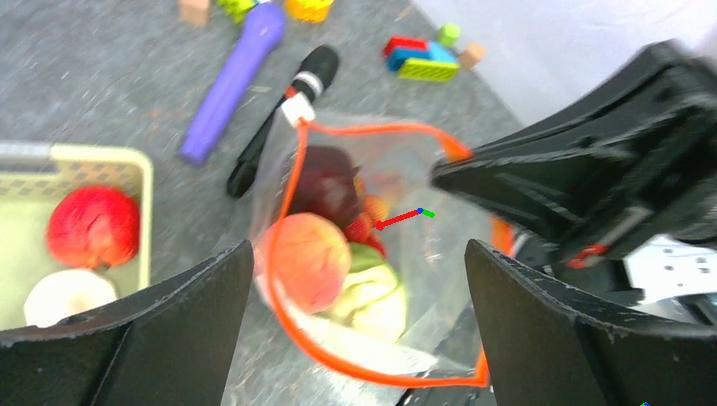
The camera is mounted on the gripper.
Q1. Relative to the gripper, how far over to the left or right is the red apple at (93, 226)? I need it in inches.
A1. left: 8.0

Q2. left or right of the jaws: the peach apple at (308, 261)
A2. left

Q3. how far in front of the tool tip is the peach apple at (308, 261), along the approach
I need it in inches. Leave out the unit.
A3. 1.5

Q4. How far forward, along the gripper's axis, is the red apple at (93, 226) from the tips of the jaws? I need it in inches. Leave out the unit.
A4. 3.3

